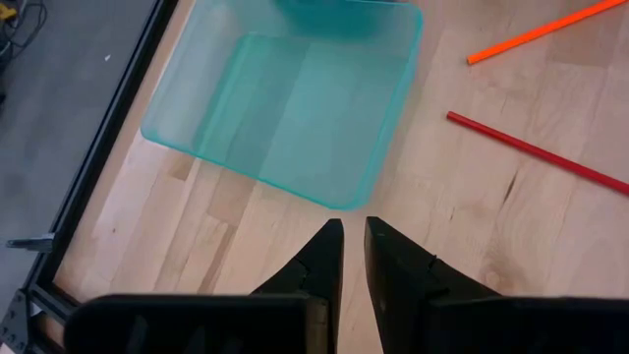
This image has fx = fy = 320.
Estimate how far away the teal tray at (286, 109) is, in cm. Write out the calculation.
Physical size: about 25.7 cm
Edges: (180, 34), (399, 117)
Size in pixels = sqrt((399 - 180)^2 + (117 - 34)^2) = 234 px
Depth = focal length * physical size / size in pixels = 320 * 25.7 / 234 = 35.1 cm
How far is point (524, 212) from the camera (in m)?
0.265
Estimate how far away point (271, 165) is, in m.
0.355
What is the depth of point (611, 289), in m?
0.235
